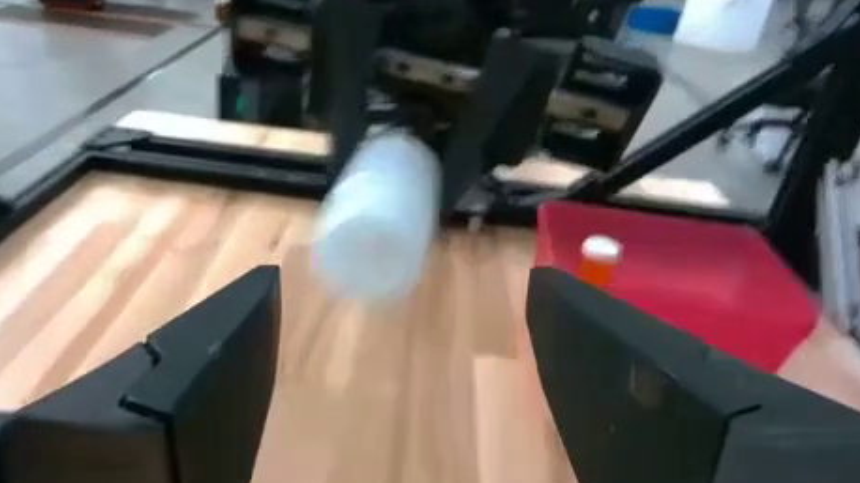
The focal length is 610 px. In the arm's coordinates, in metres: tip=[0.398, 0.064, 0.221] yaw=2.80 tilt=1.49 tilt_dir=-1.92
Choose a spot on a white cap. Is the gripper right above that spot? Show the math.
White cap: pixel (601, 249)
Where the gripper would land: below the picture
Offset right in the picture ≈ 0.194 m
Offset up in the picture ≈ 0.332 m
Picture right, in the arm's axes = (cos(yaw), sin(yaw)) = (cos(2.80), sin(2.80)) = (-0.942, 0.335)
Picture up, in the arm's axes = (-sin(yaw), cos(yaw)) = (-0.335, -0.942)
Move = offset right × picture right + offset up × picture up = 0.194 × (-0.942, 0.335) + 0.332 × (-0.335, -0.942) = (-0.294, -0.248) m
Target = tip + move = (0.398, 0.064) + (-0.294, -0.248) = (0.104, -0.184) m
Length of the move = √((-0.294)² + (-0.248)²) = 0.385 m
Lined up (within 0.02 m)? 0.385 ≥ 0.02, so no
